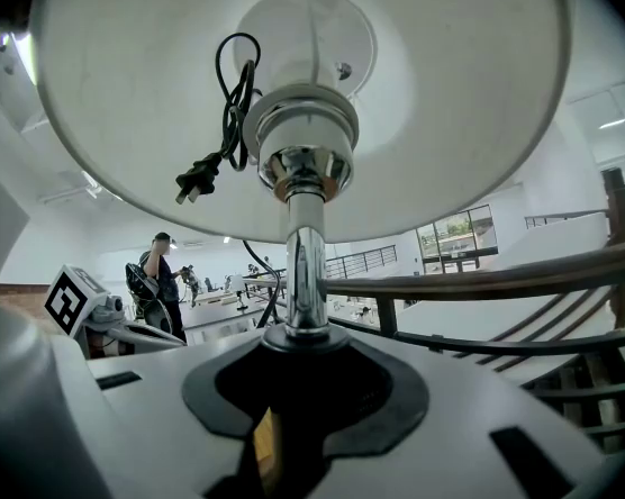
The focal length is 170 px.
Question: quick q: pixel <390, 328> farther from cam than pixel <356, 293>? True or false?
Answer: False.

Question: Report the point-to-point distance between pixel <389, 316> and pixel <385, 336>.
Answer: Roughly 10 cm.

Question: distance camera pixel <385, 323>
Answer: Roughly 62 cm.

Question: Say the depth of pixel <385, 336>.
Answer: The depth is 62 cm.

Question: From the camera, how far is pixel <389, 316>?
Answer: Roughly 61 cm from the viewpoint.

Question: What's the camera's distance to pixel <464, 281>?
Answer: Maybe 37 cm.

